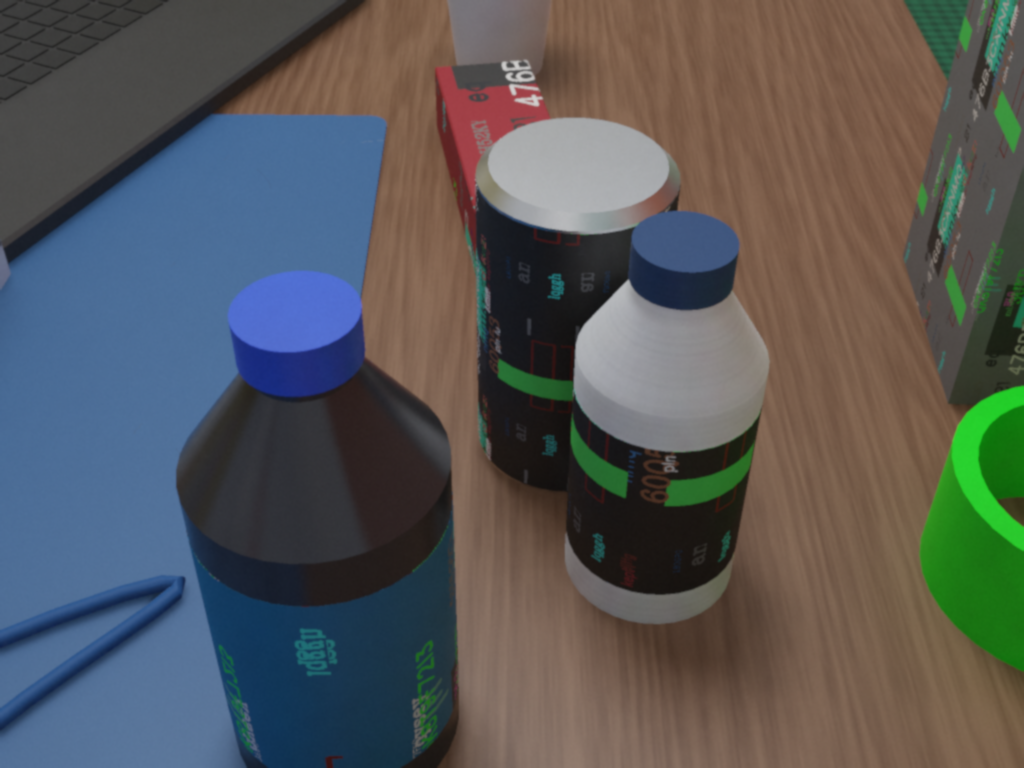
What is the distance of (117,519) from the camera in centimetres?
44.8

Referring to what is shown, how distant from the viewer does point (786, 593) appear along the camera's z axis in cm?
42.8

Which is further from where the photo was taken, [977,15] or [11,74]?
[11,74]

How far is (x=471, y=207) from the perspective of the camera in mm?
550

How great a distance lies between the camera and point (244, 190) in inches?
24.04

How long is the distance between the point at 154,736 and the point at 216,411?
0.433 feet

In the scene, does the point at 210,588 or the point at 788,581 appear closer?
the point at 210,588

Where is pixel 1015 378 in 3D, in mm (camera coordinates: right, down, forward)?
(196, -2, 490)

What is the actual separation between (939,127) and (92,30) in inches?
18.24

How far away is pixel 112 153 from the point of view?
61.3 centimetres

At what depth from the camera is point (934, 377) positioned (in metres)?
0.51

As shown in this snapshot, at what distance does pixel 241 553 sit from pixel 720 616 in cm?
18.7

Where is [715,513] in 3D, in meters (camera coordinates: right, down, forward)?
(0.063, 0.040, 0.388)

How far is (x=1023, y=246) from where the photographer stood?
450 millimetres

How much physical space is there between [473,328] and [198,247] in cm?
13.8

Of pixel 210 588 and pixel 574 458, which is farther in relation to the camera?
pixel 574 458

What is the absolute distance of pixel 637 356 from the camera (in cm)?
35.7
